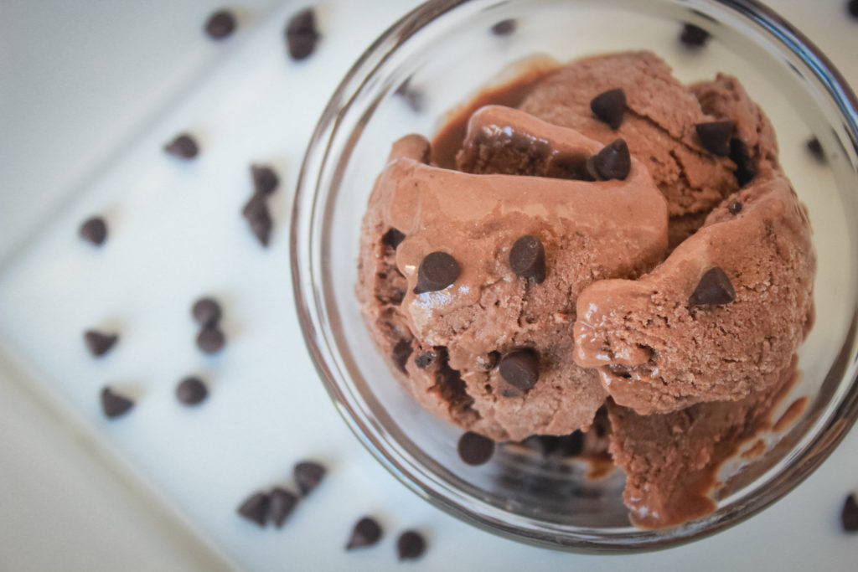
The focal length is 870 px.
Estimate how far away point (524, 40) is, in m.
0.22
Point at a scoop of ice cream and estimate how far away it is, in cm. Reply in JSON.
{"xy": [707, 310], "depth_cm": 15.9}
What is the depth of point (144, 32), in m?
0.23
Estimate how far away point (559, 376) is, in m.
0.17
